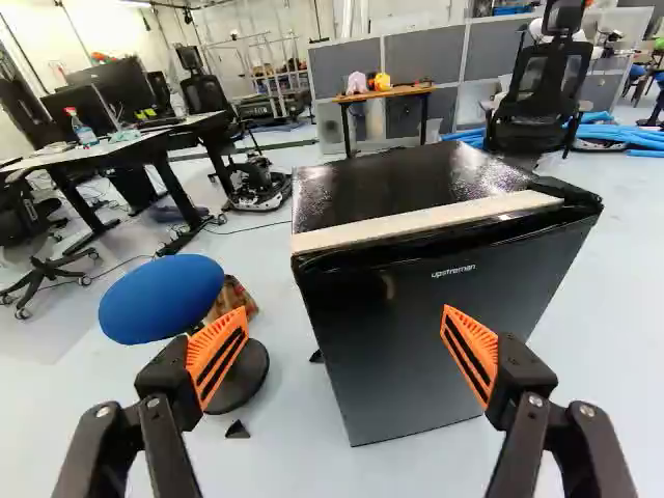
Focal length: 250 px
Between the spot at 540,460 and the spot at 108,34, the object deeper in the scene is the spot at 108,34.
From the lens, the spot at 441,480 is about 28.4 inches away.
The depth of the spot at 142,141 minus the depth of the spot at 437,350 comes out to 35.7 inches.
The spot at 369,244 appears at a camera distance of 13.7 inches.
